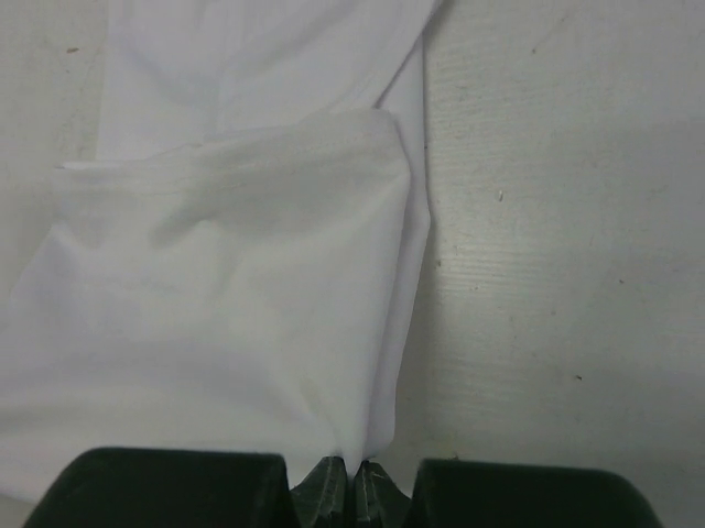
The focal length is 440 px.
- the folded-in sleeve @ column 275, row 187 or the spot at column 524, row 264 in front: the spot at column 524, row 264
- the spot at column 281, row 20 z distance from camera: 20.9 cm
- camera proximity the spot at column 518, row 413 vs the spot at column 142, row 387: the spot at column 518, row 413
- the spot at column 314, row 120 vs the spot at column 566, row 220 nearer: the spot at column 566, row 220
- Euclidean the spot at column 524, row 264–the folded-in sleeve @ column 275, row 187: 11.8 cm
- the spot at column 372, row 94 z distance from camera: 19.3 cm
